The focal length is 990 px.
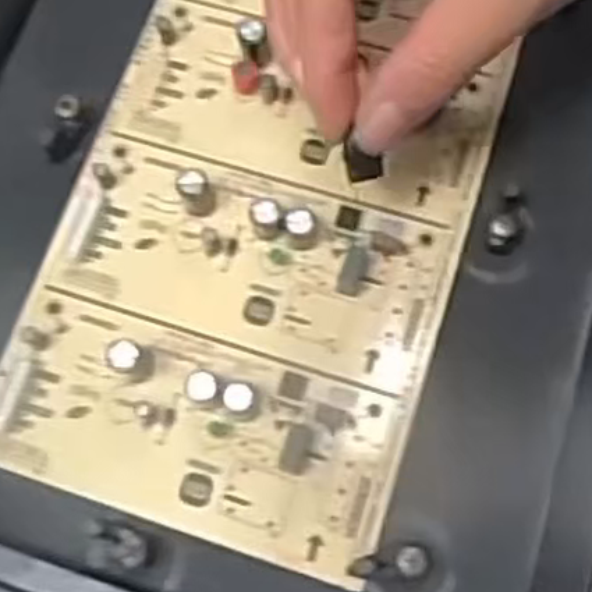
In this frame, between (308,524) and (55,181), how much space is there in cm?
14.0

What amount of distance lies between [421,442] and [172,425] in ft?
0.247

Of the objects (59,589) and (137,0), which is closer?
(59,589)

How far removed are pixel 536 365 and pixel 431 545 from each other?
6.3 centimetres

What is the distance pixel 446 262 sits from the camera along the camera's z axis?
31.4 centimetres

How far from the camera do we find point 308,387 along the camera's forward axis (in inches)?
11.99

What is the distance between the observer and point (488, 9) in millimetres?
248

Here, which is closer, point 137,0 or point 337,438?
point 337,438

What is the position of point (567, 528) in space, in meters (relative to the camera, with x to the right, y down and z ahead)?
(0.079, 0.067, 0.292)

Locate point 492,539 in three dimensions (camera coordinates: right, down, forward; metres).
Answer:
(0.057, 0.070, 0.292)

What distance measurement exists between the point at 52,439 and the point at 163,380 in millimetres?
38

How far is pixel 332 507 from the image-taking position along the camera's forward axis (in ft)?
0.967

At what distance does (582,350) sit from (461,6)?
115 mm

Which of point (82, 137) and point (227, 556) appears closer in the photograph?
point (227, 556)

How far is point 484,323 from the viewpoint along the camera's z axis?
1.012 ft

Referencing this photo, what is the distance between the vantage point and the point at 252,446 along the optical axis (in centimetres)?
30.0

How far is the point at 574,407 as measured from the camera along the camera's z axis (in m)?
0.301

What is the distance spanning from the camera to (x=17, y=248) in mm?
327

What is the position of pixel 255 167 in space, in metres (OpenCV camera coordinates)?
(-0.013, -0.043, 0.326)

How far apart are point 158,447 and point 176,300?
0.046 metres

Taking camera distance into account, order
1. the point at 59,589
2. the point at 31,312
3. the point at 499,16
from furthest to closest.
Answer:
the point at 31,312
the point at 59,589
the point at 499,16

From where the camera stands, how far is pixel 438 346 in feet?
1.006

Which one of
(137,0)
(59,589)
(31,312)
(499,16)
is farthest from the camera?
(137,0)
